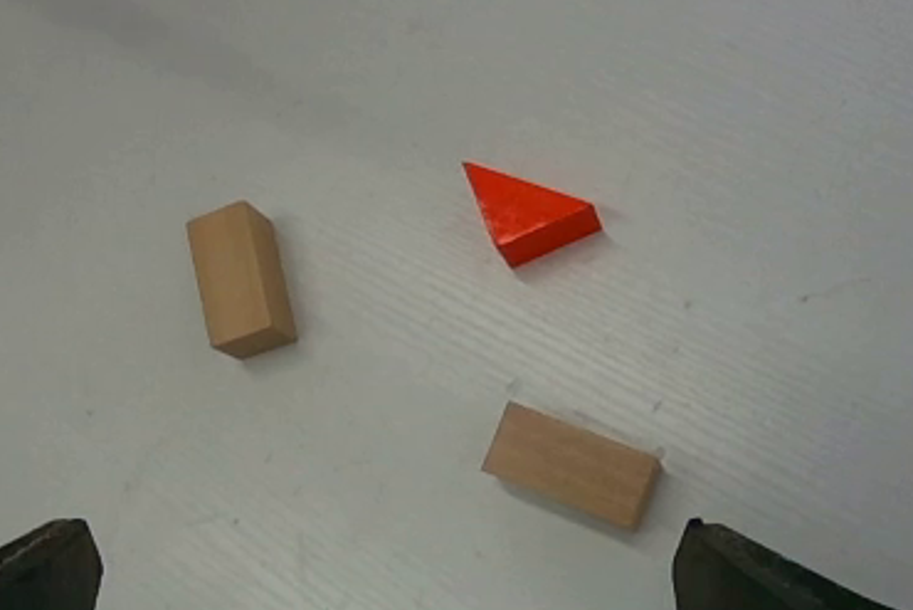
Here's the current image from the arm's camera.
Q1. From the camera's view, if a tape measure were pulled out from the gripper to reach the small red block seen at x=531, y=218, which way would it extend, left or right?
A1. right

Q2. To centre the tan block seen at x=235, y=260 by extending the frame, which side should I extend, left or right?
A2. left

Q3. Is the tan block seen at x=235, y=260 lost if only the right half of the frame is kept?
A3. yes

